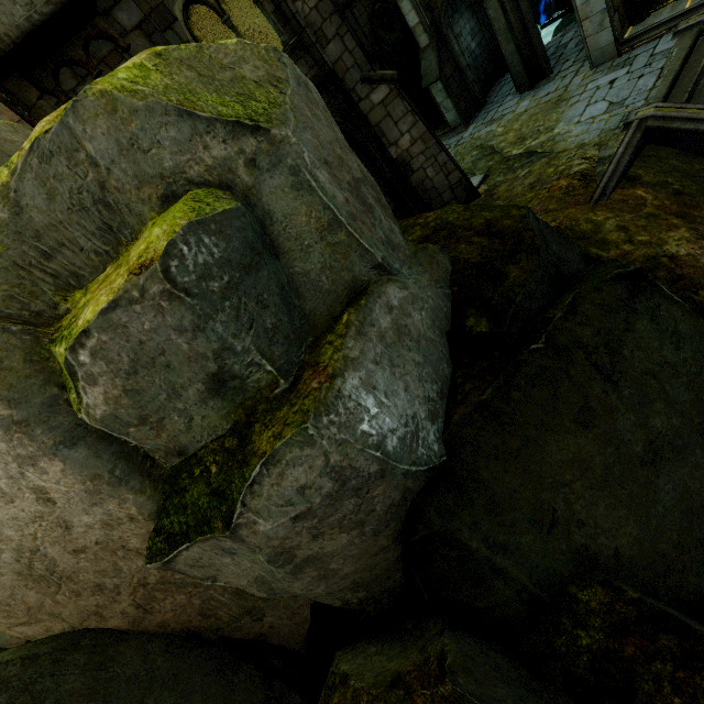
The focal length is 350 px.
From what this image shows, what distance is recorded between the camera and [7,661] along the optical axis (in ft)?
9.00

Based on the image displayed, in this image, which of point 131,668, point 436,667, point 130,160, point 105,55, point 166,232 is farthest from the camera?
point 105,55

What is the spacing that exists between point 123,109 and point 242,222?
119 centimetres

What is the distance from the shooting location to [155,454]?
118 inches

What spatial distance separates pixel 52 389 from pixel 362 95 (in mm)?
10092

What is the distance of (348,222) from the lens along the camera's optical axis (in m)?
3.18

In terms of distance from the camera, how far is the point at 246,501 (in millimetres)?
2418

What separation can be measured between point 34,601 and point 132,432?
2.17 metres

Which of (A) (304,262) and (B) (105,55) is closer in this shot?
(A) (304,262)

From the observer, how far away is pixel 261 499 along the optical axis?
243cm

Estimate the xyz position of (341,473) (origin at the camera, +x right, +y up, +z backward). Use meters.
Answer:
(-0.07, -0.87, -2.51)

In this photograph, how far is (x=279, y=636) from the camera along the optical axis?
3785 mm

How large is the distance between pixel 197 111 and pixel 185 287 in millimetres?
1481

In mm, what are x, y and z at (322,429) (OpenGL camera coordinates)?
(-199, -530, -2404)

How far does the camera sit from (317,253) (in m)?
3.18

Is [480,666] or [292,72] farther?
[292,72]

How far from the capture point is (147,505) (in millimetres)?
3023

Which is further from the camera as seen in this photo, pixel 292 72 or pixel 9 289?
pixel 292 72

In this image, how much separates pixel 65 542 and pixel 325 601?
237cm

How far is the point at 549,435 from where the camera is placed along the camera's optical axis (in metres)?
3.18

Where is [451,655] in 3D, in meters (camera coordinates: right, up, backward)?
(0.74, -2.25, -2.61)

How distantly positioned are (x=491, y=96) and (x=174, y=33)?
571 inches

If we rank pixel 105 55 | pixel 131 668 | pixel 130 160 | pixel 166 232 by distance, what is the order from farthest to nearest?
pixel 105 55, pixel 131 668, pixel 130 160, pixel 166 232
